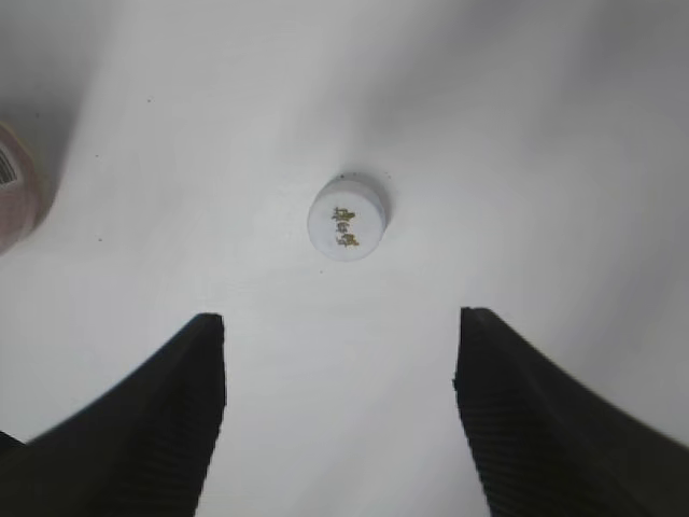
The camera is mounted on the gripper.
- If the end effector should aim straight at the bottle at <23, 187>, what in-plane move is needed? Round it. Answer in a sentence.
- The alignment correction needed for the bottle at <23, 187> in the end effector's frame is 12 centimetres to the left and 1 centimetre up.
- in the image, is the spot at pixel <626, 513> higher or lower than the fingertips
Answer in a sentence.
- The spot at pixel <626, 513> is lower in the image.
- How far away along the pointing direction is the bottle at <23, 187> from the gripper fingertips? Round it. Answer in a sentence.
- To be level with the bottle at <23, 187>, the gripper must still advance 10 centimetres.
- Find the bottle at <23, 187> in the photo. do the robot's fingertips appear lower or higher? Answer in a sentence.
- In the photo, the robot's fingertips appear lower than the bottle at <23, 187>.
